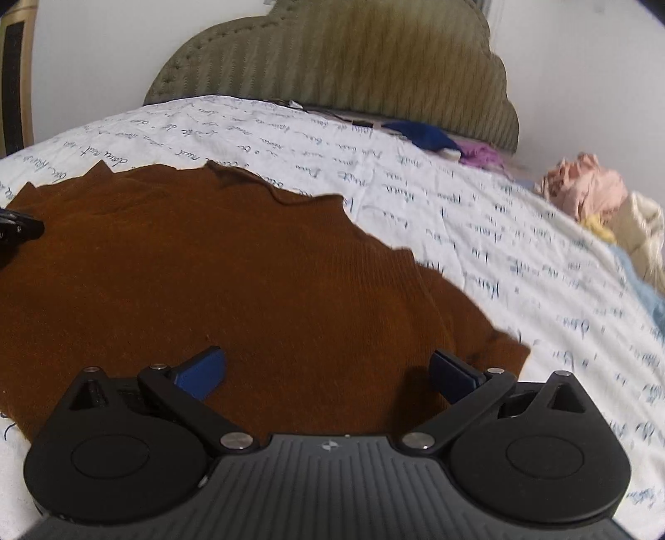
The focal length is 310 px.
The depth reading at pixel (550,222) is 0.443 m.
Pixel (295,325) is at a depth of 0.170 m.
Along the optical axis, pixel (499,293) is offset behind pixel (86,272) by 0.096 m.
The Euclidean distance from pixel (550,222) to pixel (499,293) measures 0.330 m.
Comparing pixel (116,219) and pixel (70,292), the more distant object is pixel (116,219).
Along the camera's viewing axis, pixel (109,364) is 0.121 m out.
